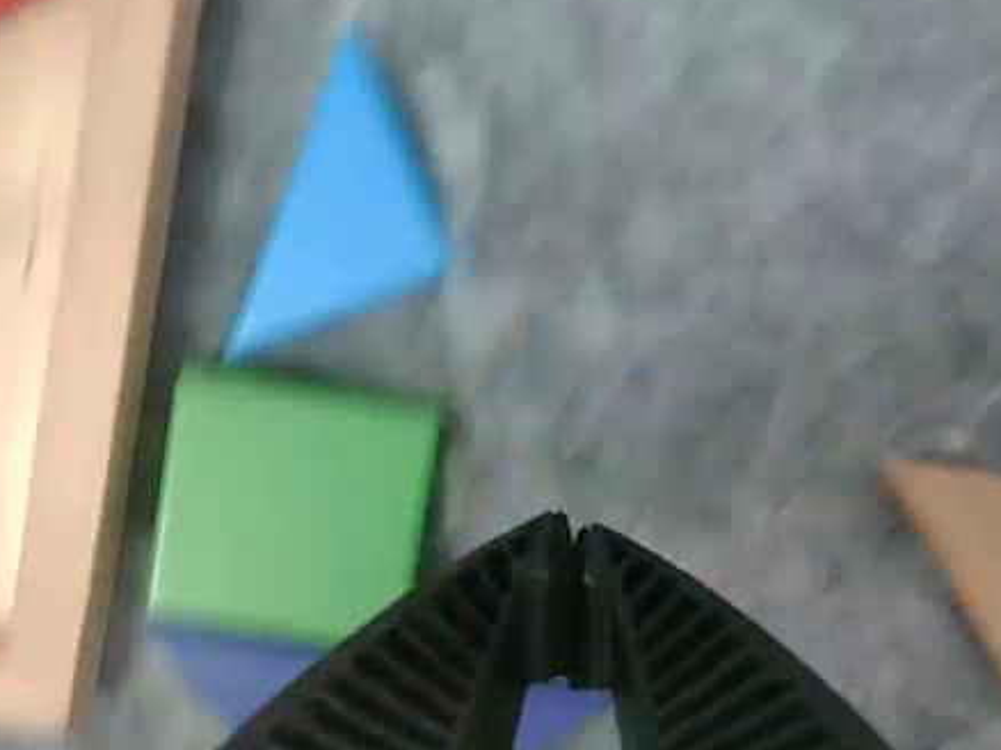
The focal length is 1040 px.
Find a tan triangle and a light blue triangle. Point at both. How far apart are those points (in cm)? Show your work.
Tan triangle: at (999, 554), depth ≈ 15.9 cm
Light blue triangle: at (350, 216), depth ≈ 14.1 cm
Offset across the image ≈ 10.7 cm
Depth offset = 15.9 - 14.1 = 1.8 cm
Distance = √(offset across the image² + depth offset²) = √(10.7² + 1.8²) = 10.9 cm
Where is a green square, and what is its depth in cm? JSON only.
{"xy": [291, 501], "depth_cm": 14.6}
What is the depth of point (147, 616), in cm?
15.6
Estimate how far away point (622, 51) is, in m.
0.15
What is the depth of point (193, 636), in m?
0.15
